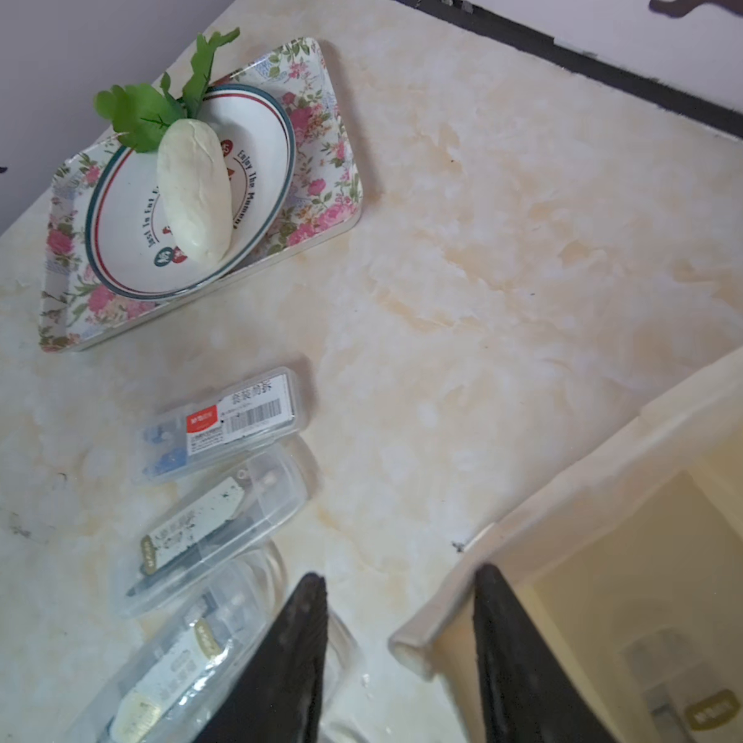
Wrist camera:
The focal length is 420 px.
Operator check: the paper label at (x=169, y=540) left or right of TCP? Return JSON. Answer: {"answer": "left"}
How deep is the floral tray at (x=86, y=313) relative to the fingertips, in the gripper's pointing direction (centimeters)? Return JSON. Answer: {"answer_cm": 27.4}
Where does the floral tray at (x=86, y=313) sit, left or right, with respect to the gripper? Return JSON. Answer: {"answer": "left"}
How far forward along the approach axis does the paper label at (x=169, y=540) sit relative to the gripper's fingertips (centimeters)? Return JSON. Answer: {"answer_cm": 11.7}
